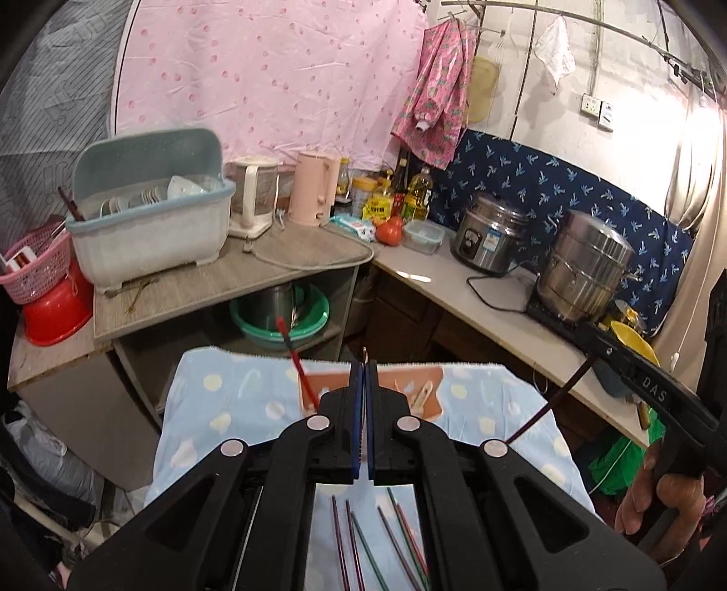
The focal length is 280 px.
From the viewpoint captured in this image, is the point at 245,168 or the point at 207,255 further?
the point at 245,168

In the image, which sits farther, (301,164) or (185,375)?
(301,164)

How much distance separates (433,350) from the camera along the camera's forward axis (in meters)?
0.996

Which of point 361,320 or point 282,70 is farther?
point 361,320

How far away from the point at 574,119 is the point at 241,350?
1639 millimetres

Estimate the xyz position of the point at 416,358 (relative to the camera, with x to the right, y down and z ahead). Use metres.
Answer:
(0.201, 0.241, 1.043)

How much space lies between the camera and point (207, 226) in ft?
1.746

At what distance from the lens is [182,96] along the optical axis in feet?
1.595

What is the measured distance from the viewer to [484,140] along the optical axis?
103.0 centimetres

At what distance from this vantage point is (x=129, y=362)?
0.461m

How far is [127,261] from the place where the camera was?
421 millimetres

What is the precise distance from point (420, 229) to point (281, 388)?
0.791m

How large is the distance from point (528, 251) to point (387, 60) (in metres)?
1.055

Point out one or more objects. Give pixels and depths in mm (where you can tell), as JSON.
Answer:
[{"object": "dark maroon chopstick", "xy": [545, 409]}, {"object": "pink perforated plastic utensil holder", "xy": [430, 387], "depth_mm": 375}, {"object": "thin gold-coloured metal utensil", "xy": [364, 353]}, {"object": "red chopstick", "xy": [295, 359], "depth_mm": 299}, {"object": "tabletop", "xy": [226, 400], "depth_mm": 385}]

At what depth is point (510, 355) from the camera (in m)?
0.702

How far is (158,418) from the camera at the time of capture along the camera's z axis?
1.902 ft

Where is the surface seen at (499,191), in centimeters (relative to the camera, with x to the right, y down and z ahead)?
(59.8, -45.9, 107.5)

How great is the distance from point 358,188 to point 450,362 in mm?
759
